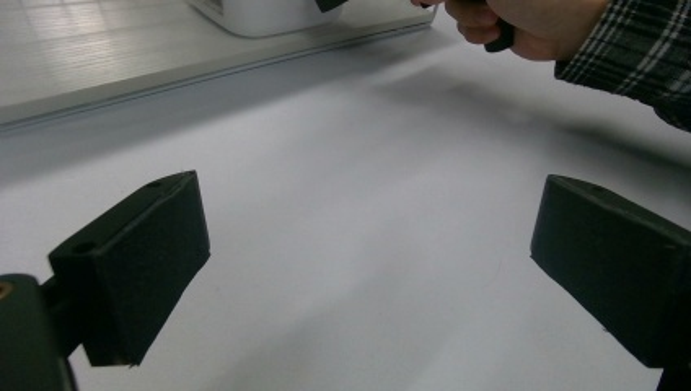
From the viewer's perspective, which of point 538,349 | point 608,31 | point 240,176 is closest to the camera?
point 538,349

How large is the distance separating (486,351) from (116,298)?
0.142 metres

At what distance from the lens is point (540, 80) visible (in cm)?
34.9

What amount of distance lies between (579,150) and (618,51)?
0.073 meters

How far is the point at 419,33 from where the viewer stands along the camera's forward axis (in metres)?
0.381

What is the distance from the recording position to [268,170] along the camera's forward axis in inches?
7.99

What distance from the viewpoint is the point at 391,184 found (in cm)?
21.1

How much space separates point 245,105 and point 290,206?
0.316 ft

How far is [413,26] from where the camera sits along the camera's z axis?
1.246ft

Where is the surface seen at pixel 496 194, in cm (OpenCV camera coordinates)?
(9.4, -0.1, 22.1)

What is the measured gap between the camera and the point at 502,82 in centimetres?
33.4

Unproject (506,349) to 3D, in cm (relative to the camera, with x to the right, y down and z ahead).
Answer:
(6.9, 6.6, 15.2)

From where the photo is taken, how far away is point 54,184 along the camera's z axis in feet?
0.564

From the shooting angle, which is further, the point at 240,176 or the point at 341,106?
the point at 341,106

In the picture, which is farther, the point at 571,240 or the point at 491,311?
the point at 491,311

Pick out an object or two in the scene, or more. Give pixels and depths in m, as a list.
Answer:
- plaid sleeve [628, 49]: 0.233 m

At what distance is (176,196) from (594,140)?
32.2 centimetres

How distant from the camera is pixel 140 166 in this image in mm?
189
